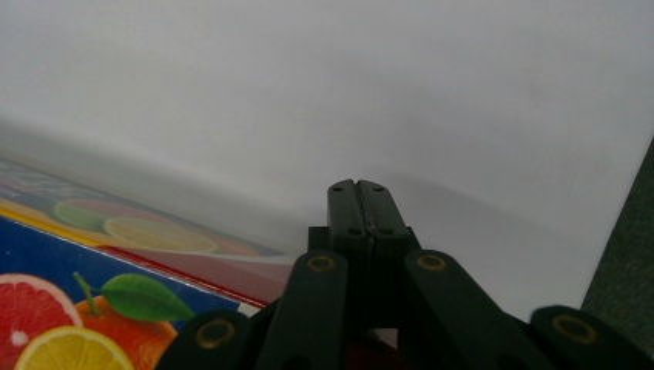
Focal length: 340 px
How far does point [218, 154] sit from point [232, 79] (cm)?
Roughly 3.9 cm.

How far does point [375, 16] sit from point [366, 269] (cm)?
Roughly 13.7 cm.

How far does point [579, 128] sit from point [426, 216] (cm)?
Roughly 8.4 cm.

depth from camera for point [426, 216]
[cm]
Roughly 16.4 cm.

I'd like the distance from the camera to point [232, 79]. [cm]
Roughly 17.1 cm.

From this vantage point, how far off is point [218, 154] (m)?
Roughly 0.171 m.

